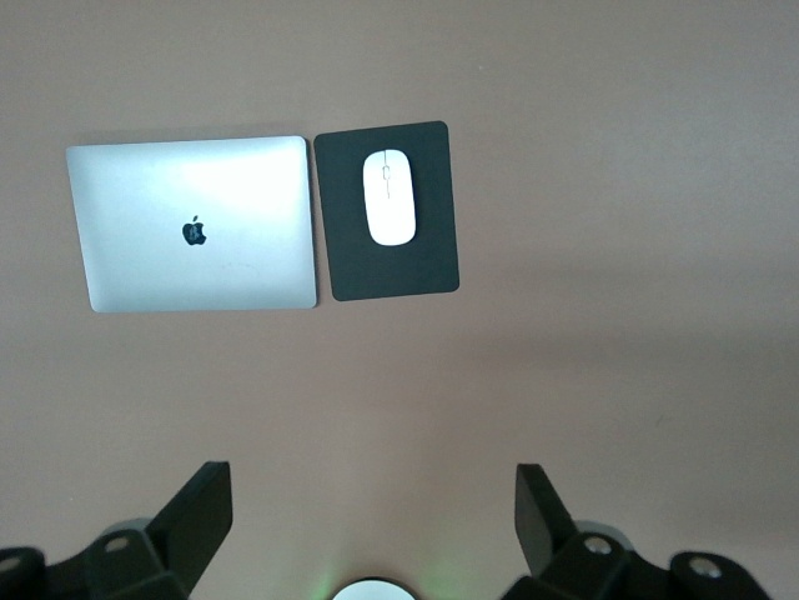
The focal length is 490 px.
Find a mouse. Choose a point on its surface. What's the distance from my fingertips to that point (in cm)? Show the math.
Where the fingertips would meet: at (373, 488), depth ~ 16.4 cm
Mouse: at (390, 200), depth ~ 58.4 cm
Ahead = object depth - fingertip depth = 58.4 - 16.4 = 42.0 cm
Right of the fingertips ~ -0.6 cm
Down from the fingertips ~ -18.8 cm
Distance = sqrt(ahead**2 + right**2 + down**2) = sqrt(42.0**2 + (-0.6)**2 + (-18.8)**2) = 46.0 cm
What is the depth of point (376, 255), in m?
0.614
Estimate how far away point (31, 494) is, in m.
0.699
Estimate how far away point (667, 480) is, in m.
0.660
